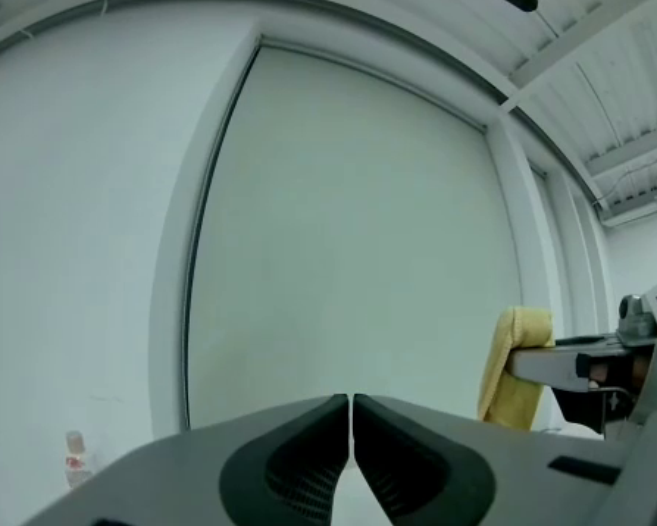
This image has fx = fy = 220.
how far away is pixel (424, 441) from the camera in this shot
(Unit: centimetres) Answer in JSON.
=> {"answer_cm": 5.6}
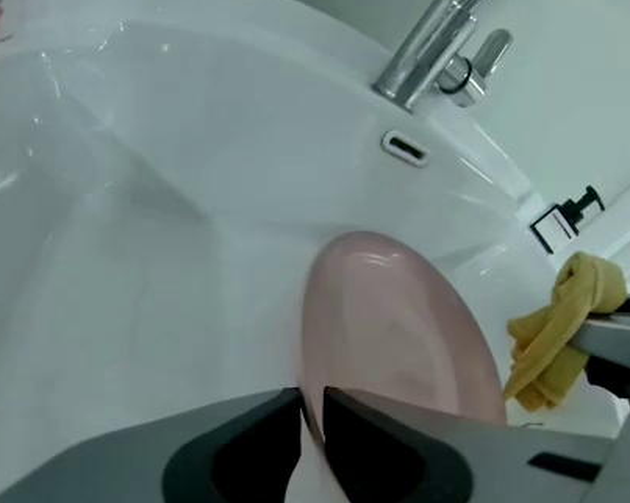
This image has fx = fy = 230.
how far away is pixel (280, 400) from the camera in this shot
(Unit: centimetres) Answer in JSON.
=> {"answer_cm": 8.8}
